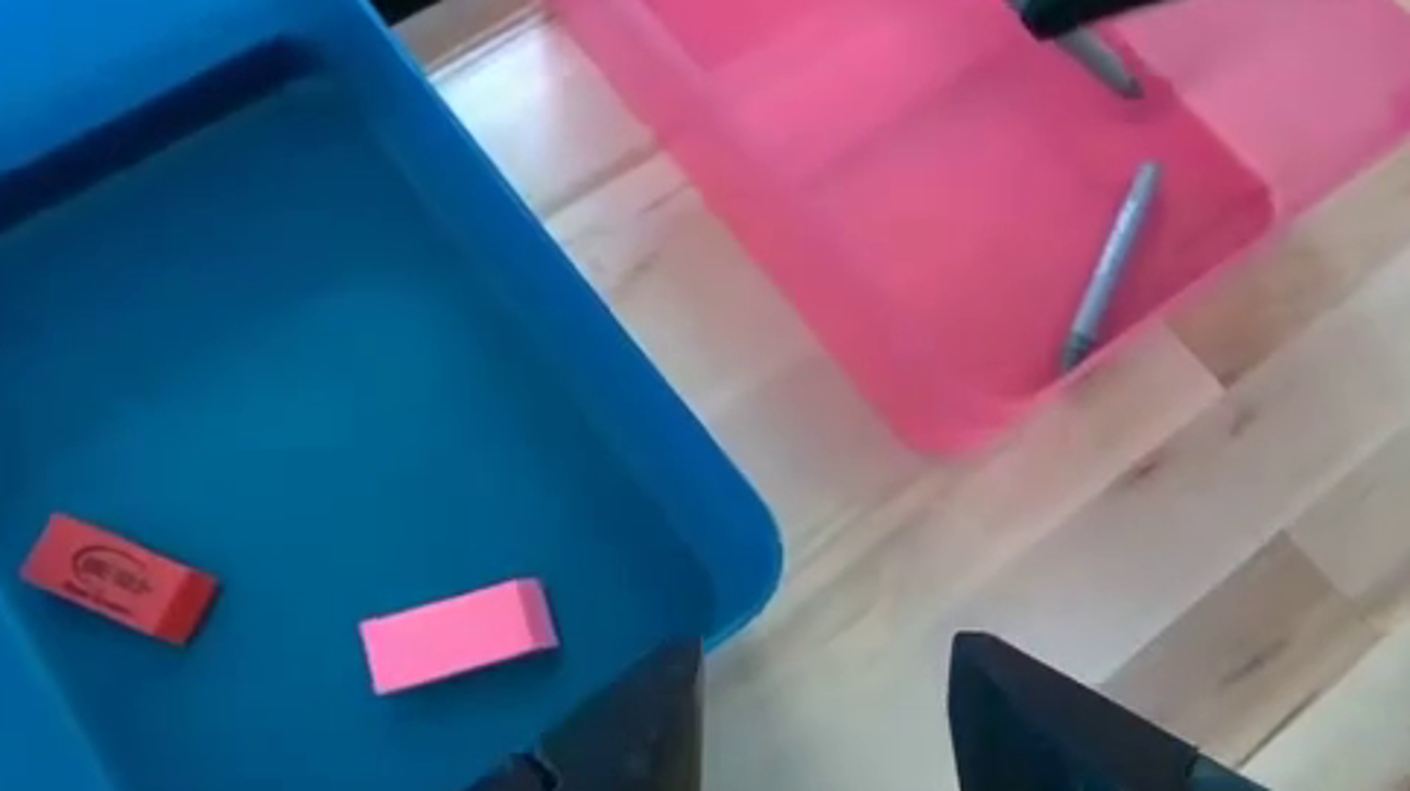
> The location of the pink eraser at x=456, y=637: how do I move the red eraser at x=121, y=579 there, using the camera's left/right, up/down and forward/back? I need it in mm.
right: 94, down: 16 and forward: 0
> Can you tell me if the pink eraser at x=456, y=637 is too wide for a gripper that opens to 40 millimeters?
no
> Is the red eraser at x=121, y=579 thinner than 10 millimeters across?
no
